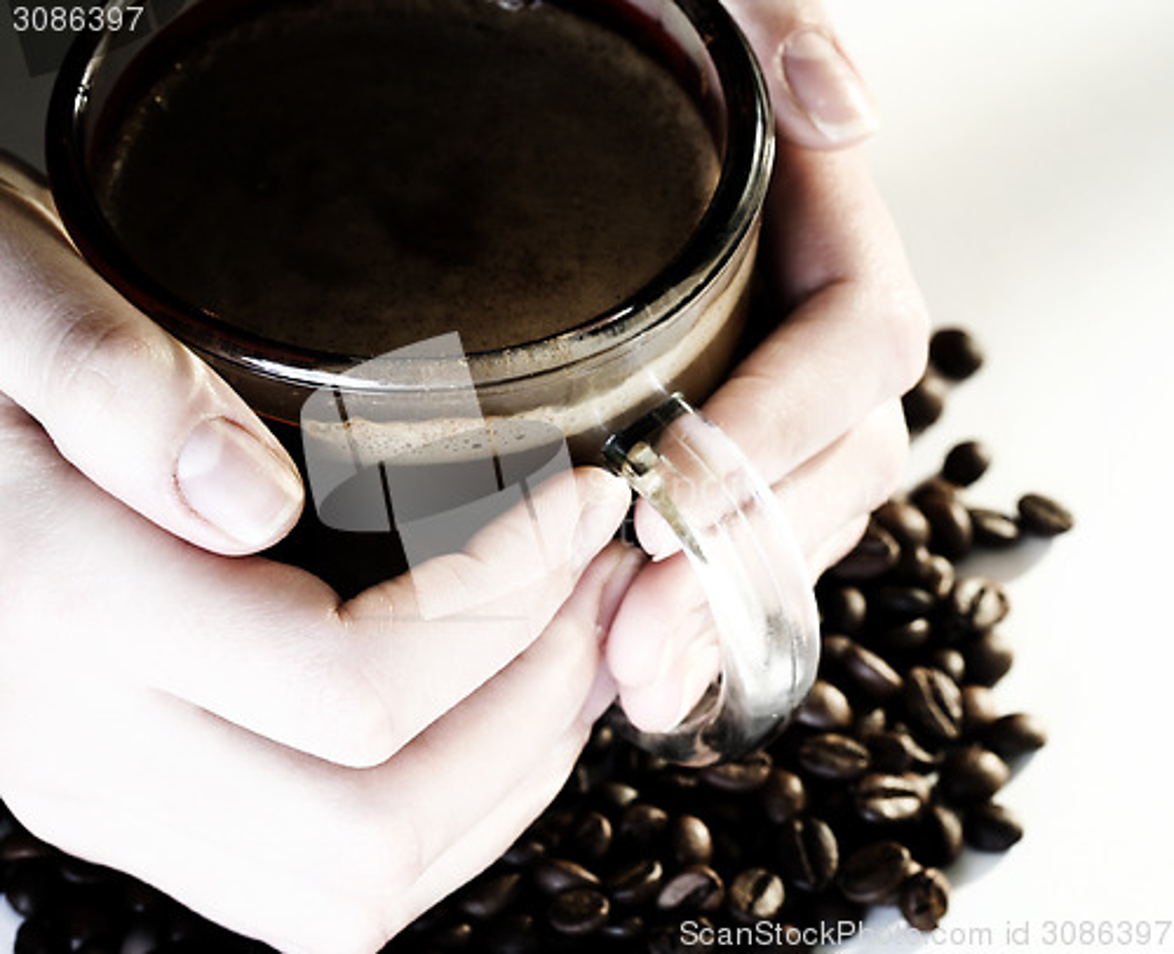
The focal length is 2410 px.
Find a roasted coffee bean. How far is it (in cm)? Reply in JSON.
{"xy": [808, 854], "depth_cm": 36.0}
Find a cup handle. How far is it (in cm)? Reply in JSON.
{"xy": [731, 579], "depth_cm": 28.8}
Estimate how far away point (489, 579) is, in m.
0.291
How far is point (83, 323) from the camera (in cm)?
27.1
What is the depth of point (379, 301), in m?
0.296
